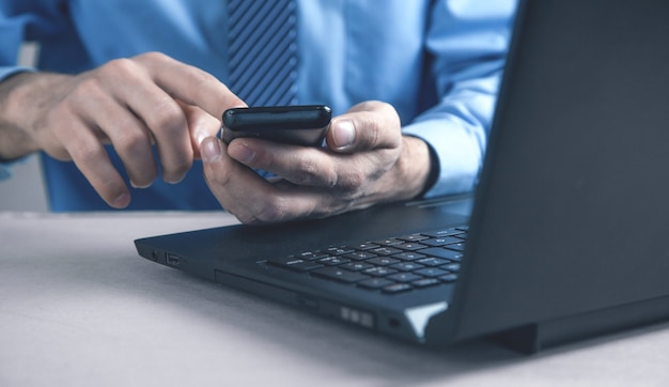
<question>Let me know the depth of the black smartphone.</question>
<answer>Around 728mm.</answer>
